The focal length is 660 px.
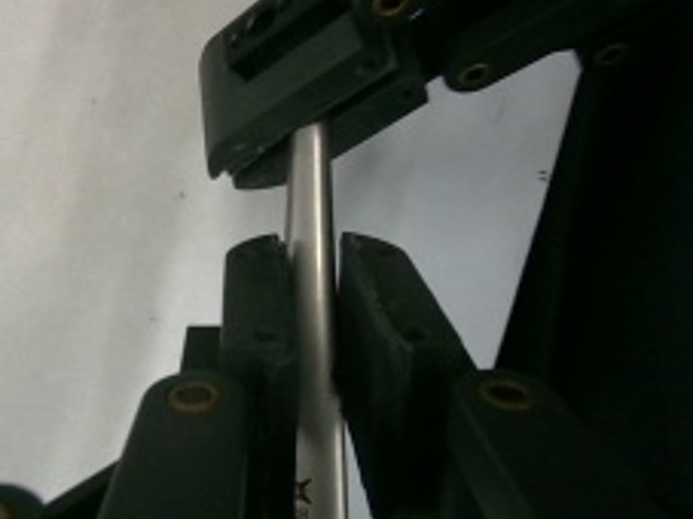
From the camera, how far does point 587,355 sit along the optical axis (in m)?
0.198

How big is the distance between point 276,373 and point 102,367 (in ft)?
0.326

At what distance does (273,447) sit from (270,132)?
51 mm

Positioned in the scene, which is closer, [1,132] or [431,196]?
[1,132]

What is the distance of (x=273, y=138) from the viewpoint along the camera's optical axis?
0.108 metres

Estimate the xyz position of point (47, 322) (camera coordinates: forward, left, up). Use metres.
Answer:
(0.151, 0.072, -0.015)

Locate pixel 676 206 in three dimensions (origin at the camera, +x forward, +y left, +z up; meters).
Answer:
(0.194, -0.089, 0.015)

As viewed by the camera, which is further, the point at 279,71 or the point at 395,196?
the point at 395,196

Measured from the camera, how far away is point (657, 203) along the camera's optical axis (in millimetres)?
193

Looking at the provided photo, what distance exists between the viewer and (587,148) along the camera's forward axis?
18.4 cm

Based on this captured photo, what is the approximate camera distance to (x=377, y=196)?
17.0cm

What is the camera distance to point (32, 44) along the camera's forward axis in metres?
0.146

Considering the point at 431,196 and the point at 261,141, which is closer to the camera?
the point at 261,141

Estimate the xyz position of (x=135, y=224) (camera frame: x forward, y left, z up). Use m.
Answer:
(0.155, 0.051, 0.009)

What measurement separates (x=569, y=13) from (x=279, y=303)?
65 mm

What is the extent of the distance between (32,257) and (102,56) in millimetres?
51

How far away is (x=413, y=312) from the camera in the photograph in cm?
7.8

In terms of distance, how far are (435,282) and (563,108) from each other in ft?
0.187

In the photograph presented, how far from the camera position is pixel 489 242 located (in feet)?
0.586

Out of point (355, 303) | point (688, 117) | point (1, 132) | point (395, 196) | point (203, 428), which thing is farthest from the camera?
point (688, 117)

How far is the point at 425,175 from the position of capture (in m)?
0.173

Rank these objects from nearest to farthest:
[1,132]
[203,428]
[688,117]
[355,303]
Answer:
[203,428] → [355,303] → [1,132] → [688,117]

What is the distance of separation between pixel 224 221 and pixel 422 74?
0.067 metres
